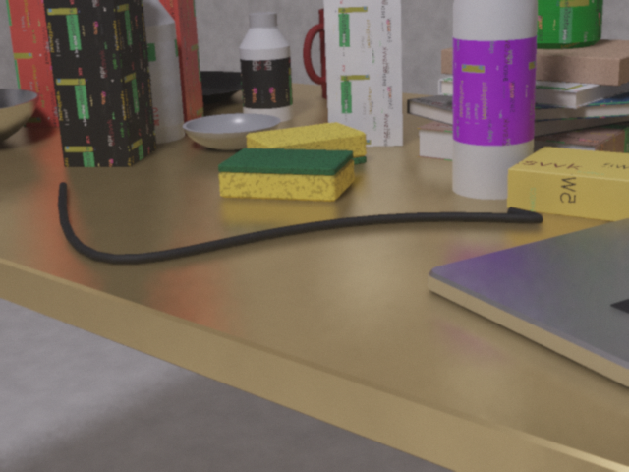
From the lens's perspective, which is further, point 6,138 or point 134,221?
point 6,138

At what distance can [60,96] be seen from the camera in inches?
32.62

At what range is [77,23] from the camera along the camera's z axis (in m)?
0.805

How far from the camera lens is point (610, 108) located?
76.4cm

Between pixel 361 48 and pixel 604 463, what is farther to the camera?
pixel 361 48

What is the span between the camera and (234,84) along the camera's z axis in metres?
1.214

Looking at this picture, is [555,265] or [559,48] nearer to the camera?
[555,265]

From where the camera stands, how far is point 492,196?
69.2cm

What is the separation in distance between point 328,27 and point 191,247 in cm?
32.7

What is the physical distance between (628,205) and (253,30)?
1.637 feet

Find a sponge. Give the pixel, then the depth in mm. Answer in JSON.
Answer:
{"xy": [286, 174], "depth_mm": 708}

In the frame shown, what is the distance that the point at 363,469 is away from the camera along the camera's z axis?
1629 mm

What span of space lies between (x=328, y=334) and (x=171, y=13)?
588 millimetres

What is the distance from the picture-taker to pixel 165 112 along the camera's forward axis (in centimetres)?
92.6

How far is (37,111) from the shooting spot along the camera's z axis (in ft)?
3.383

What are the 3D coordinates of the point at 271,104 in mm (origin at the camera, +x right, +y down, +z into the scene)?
(-45, -139, 1000)

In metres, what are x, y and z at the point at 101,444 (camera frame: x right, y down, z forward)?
(-0.394, 0.387, 1.745)

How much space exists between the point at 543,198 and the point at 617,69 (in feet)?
0.565
